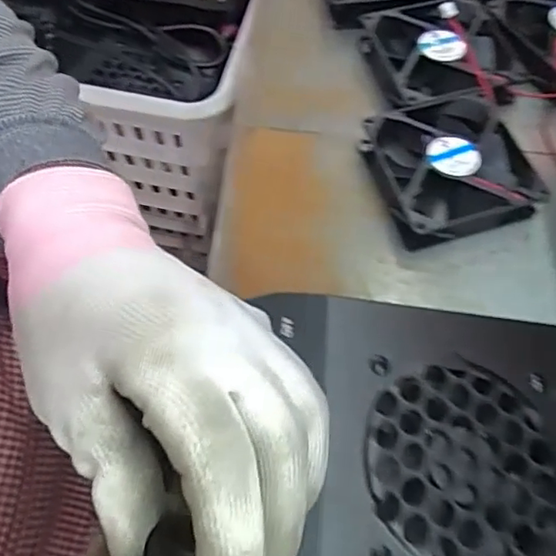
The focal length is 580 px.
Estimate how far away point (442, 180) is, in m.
0.36
